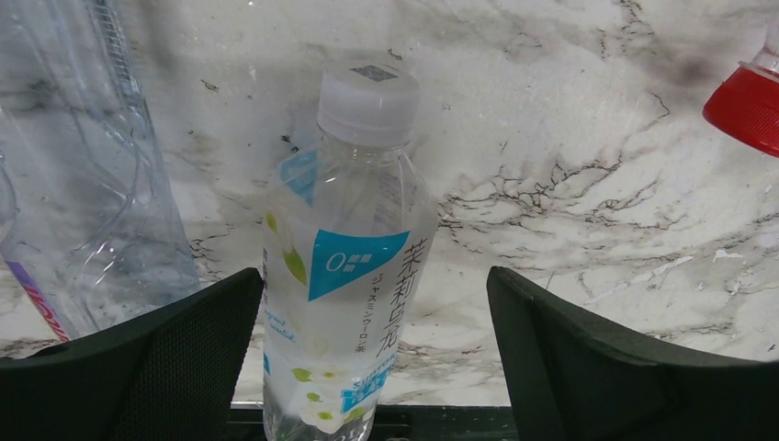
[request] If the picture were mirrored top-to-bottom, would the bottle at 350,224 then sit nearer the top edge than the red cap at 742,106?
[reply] yes
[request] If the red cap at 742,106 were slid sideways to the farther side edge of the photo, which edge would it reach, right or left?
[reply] left
